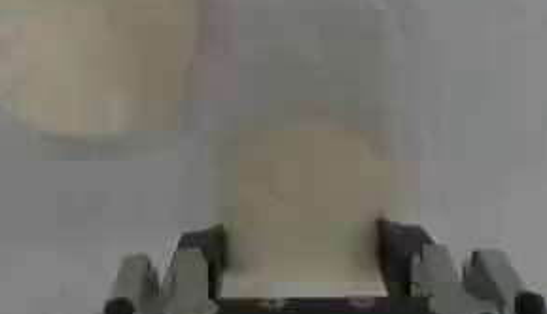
[request] Given pixel (337, 69) and pixel (546, 186), return the one closer to the camera. Format: JSON
[reply] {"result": "pixel (337, 69)"}
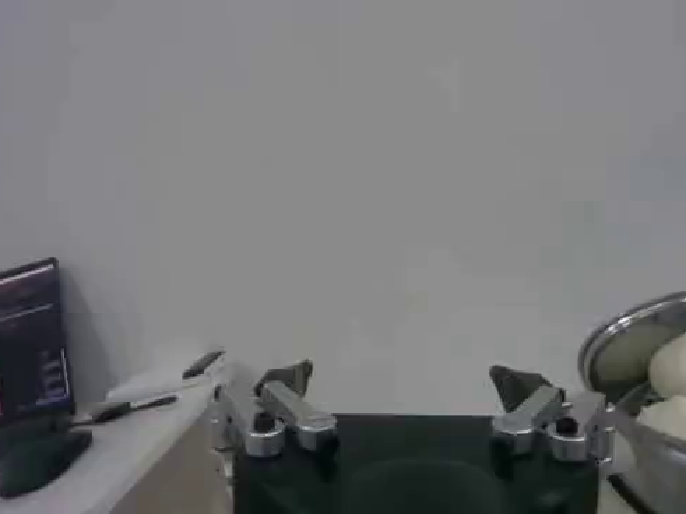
[request] Given pixel (289, 62) and pixel (146, 344), return the one closer to the camera. Format: JSON
[reply] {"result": "pixel (289, 62)"}
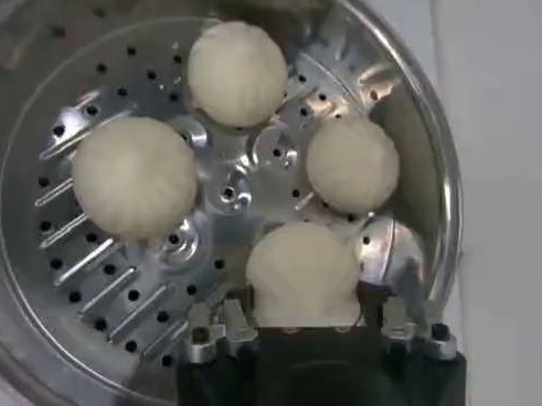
[request] Given pixel (484, 349) and pixel (68, 160), return the one closer to the camera. Format: JSON
[reply] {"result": "pixel (68, 160)"}
